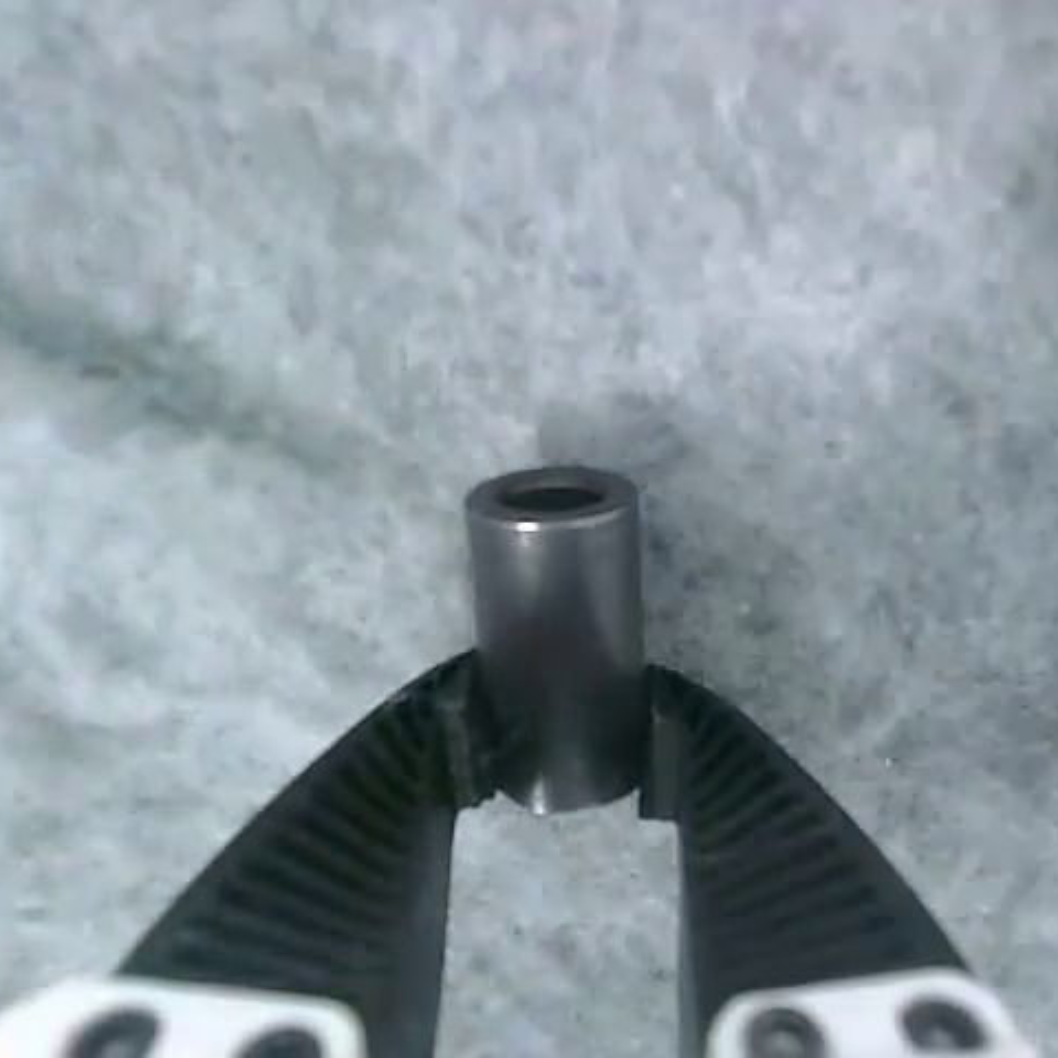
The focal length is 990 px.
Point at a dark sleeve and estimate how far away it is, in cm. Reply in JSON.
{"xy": [554, 585], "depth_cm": 10.1}
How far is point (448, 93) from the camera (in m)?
0.103
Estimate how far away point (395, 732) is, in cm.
10.5
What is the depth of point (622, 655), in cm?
10.7
